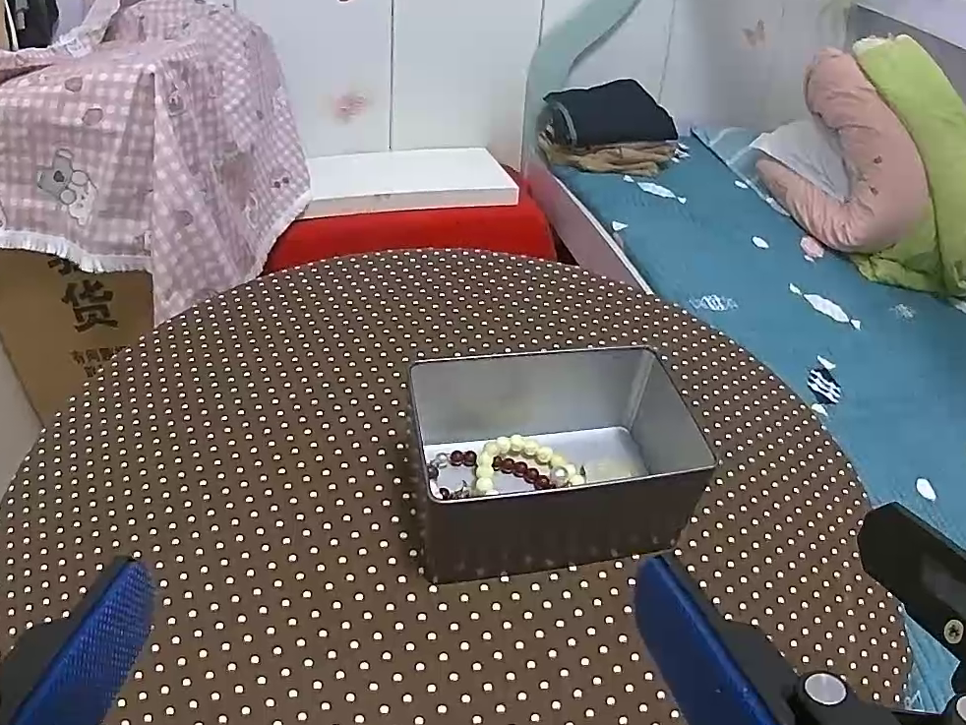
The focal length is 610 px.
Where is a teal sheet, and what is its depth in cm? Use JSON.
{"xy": [838, 324], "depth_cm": 96.1}
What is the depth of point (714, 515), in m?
0.323
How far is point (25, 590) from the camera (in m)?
0.287
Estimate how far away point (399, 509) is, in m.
0.336
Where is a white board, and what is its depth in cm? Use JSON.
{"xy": [409, 179], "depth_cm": 145.1}
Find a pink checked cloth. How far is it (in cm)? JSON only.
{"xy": [120, 145], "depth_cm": 76.5}
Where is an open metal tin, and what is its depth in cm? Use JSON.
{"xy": [553, 531], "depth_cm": 27.7}
